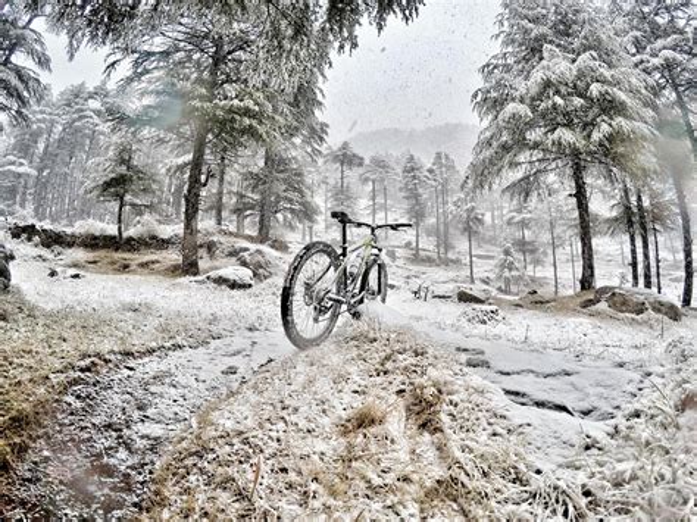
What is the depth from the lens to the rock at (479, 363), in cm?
334.2
